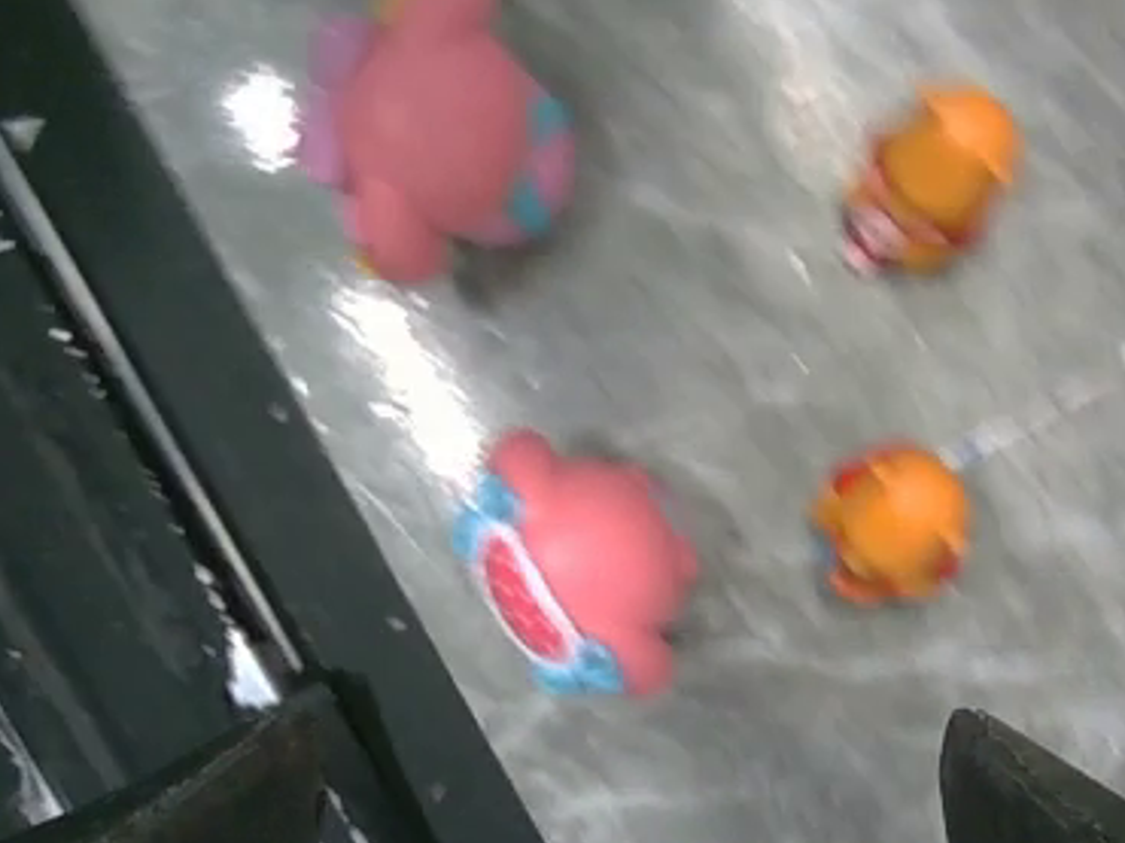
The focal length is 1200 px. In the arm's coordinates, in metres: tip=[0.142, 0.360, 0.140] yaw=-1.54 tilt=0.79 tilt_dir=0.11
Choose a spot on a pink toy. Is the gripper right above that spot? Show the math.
Pink toy: pixel (442, 141)
Spot straight below the gripper: (698, 623)
Offset right in the image ≈ -0.043 m
Offset up in the image ≈ 0.094 m
Image right, in the arm's axes = (cos(yaw), sin(yaw)) = (cos(-1.54), sin(-1.54)) = (0.031, -1.000)
Image up, in the arm's axes = (-sin(yaw), cos(yaw)) = (1.000, 0.031)
Move = offset right × image right + offset up × image up = -0.043 × (0.031, -1.000) + 0.094 × (1.000, 0.031) = (0.093, 0.046) m
Target = tip + move = (0.142, 0.360) + (0.093, 0.046) = (0.235, 0.406) m
Length of the move = √(0.093² + 0.046²) = 0.104 m
Lined up (within 0.02 m)? 0.104 ≥ 0.02, so no
